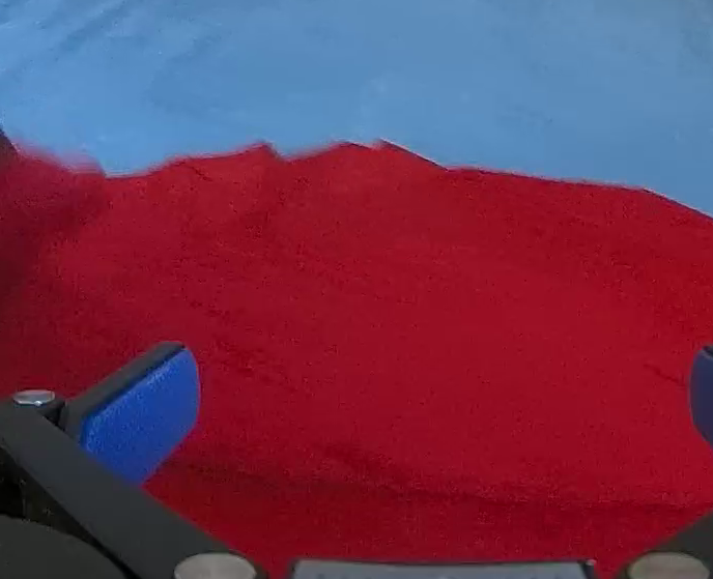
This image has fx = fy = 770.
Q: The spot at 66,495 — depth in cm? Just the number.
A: 7.5
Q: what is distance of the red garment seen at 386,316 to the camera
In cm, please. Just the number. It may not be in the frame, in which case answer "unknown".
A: 30.5
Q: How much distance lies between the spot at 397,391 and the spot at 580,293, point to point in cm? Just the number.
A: 8.9
